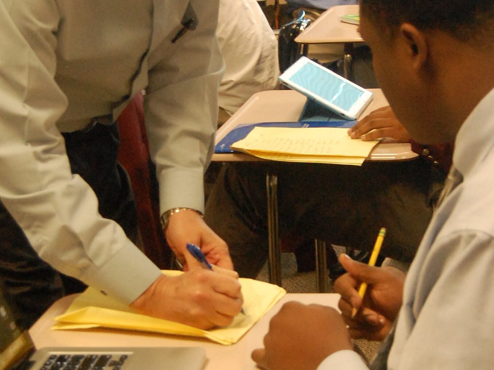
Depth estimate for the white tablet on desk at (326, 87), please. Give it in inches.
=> It's roughly 90.5 inches from the lens.
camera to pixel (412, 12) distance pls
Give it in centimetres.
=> Depth: 113.4 centimetres.
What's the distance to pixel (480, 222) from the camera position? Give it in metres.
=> 1.053 metres, roughly.
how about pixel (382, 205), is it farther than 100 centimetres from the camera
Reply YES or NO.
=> YES
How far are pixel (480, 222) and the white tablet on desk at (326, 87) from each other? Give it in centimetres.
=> I'd say 131.2 centimetres.
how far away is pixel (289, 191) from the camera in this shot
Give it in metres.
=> Around 2.280 metres.
